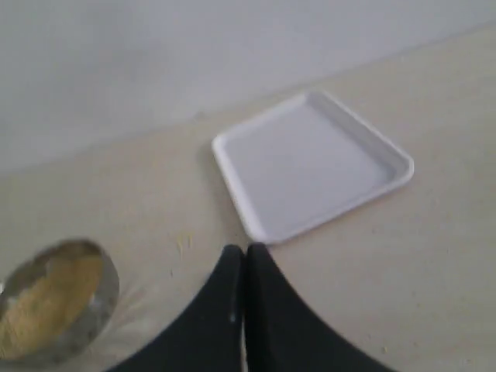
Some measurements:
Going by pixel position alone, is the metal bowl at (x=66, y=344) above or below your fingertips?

Below

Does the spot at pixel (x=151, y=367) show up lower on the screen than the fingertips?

Yes

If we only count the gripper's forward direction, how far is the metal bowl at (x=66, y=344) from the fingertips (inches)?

6.7 in

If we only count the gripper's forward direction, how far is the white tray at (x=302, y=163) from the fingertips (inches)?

14.4 in

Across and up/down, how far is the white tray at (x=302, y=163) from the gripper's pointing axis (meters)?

0.078 m to the right, 0.093 m down

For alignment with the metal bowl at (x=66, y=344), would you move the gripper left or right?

Left

